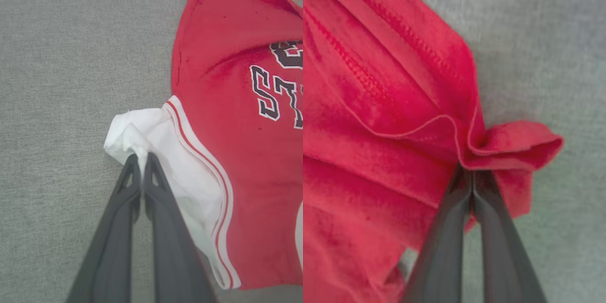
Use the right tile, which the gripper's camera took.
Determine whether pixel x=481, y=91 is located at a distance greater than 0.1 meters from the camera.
No
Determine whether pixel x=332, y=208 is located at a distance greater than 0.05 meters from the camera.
Yes
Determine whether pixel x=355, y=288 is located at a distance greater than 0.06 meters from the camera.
Yes
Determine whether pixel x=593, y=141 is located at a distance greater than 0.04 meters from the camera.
Yes
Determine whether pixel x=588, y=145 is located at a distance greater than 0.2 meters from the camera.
No
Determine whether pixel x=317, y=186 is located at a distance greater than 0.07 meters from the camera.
Yes
